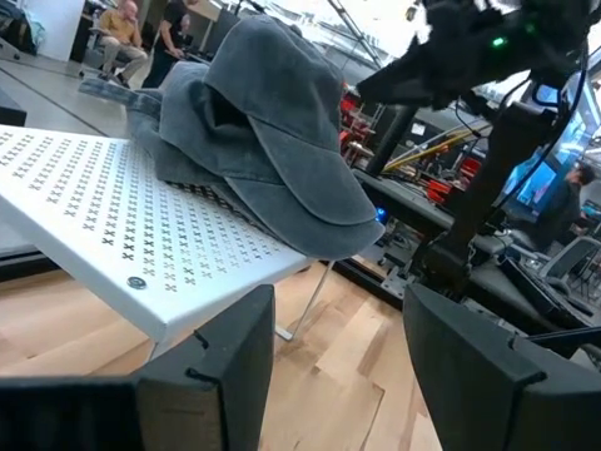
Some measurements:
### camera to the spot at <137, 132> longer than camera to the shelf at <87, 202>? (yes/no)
yes

